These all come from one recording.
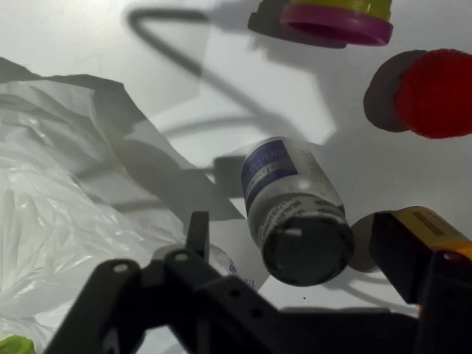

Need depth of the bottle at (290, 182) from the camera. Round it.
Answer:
Approx. 17 cm.
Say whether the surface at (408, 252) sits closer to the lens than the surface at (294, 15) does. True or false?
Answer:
True.
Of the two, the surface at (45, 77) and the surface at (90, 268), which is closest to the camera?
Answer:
The surface at (45, 77).
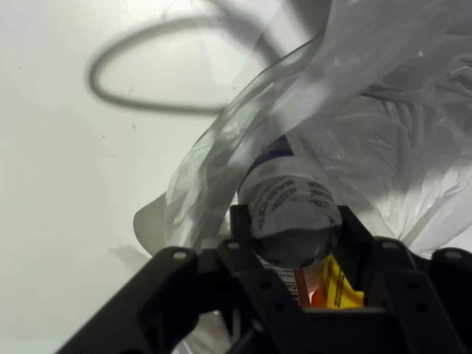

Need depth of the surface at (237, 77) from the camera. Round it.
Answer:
Approx. 21 cm.
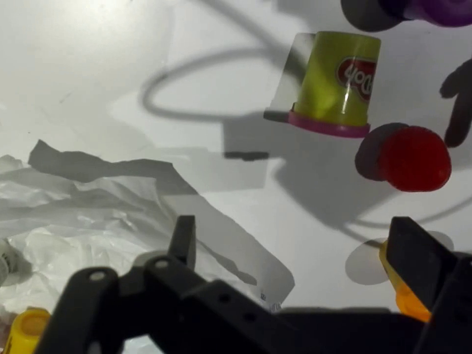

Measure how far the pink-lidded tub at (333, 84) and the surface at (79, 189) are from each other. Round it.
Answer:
Approx. 17 cm.
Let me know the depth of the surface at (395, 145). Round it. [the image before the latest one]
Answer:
Approx. 22 cm.
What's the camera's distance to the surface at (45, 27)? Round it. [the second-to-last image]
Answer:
Approx. 19 cm.
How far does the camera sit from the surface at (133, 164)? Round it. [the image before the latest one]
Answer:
Approx. 24 cm.
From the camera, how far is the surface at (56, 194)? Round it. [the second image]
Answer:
Approx. 25 cm.
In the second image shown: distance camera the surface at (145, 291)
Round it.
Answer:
Approx. 10 cm.
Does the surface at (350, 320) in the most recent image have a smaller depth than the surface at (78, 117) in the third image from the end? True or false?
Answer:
True.
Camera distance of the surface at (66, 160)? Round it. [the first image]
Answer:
Approx. 16 cm.
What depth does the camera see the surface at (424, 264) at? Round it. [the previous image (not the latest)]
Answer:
Approx. 13 cm.
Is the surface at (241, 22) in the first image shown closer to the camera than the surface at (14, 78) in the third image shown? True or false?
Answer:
True.
